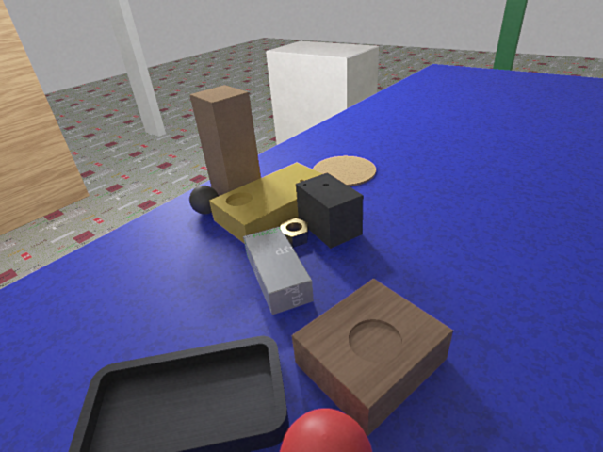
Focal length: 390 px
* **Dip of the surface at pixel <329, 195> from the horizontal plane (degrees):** 0
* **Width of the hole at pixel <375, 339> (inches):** 1.6
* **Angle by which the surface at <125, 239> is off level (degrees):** 0
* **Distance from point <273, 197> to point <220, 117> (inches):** 4.6
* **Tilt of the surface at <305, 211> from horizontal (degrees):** 90
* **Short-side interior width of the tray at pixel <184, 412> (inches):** 2.6
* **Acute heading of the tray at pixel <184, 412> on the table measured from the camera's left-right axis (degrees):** 10
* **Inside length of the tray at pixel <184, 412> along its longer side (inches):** 5.2
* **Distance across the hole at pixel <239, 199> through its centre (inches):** 1.4
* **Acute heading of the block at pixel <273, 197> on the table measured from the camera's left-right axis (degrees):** 41
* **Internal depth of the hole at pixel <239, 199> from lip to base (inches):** 0.3
